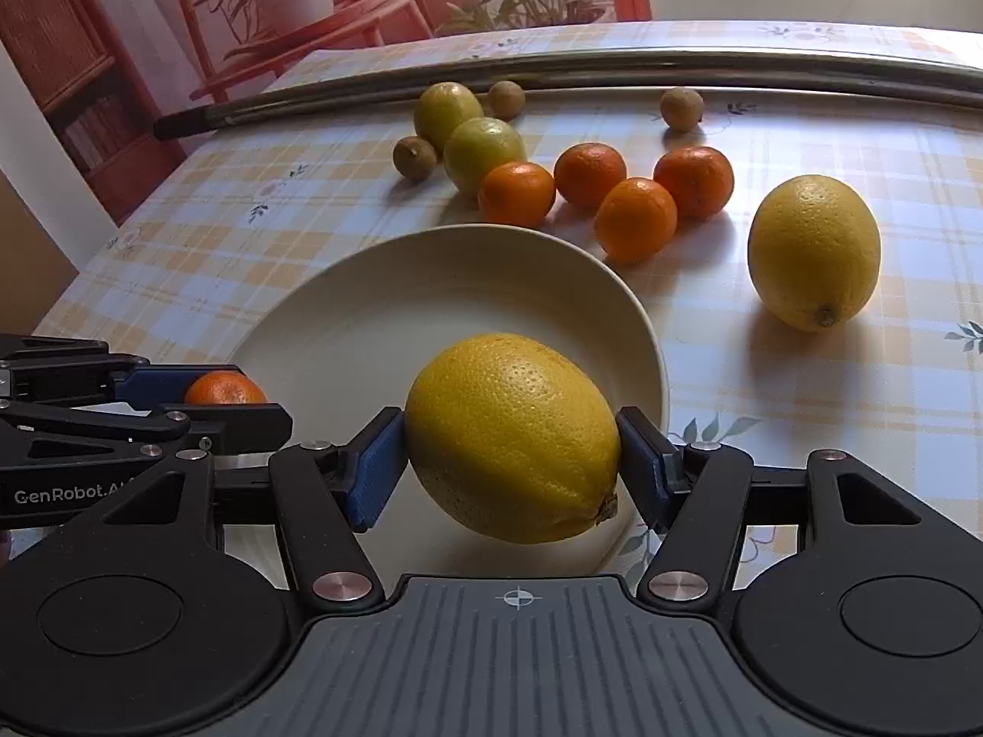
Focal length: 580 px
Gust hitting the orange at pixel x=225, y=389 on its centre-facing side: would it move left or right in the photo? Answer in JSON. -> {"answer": "left"}
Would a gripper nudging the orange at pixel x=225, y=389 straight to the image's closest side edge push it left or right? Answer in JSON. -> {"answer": "left"}
